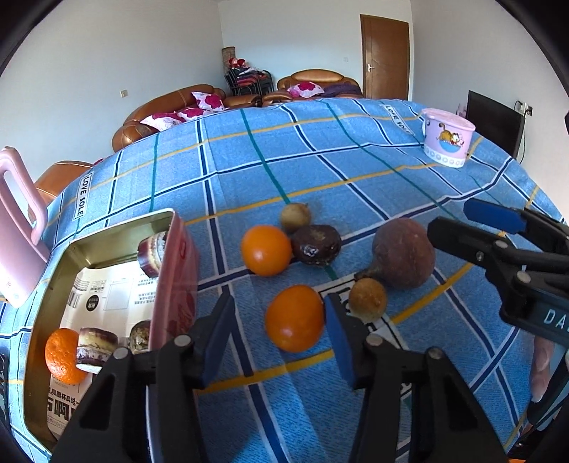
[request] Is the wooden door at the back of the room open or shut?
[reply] The wooden door is shut.
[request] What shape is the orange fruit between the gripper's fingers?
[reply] Round, like a ball
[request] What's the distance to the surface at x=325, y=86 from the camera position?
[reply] It's 266.7cm away.
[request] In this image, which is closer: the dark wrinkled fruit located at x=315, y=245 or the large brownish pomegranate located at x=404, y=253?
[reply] I'd say the large brownish pomegranate.
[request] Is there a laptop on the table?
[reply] No, there isn't.
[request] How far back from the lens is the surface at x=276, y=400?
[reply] Approximately 9.6cm.
